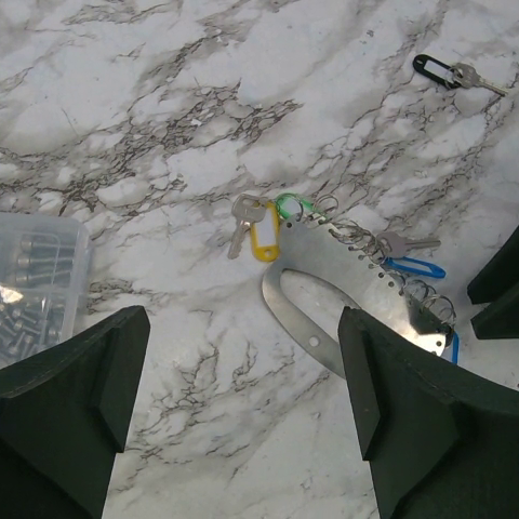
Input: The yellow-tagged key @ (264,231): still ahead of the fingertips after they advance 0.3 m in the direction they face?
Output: No.
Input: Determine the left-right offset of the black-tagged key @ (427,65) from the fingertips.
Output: Right by 0.157 m.
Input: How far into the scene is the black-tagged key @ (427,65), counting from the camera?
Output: 0.380 m.
